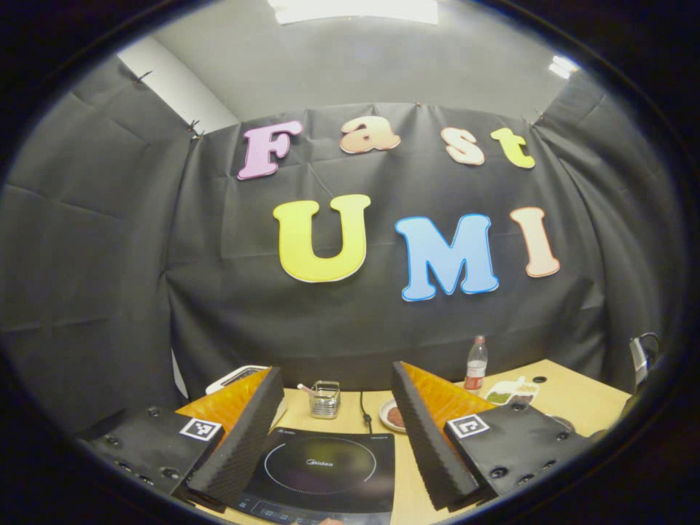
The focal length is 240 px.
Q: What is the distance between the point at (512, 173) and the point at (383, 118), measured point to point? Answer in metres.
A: 0.665
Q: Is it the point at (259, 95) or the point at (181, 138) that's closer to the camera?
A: point at (181, 138)
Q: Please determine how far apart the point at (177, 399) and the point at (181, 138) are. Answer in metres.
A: 1.506
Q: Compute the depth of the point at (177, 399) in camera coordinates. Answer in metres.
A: 0.620
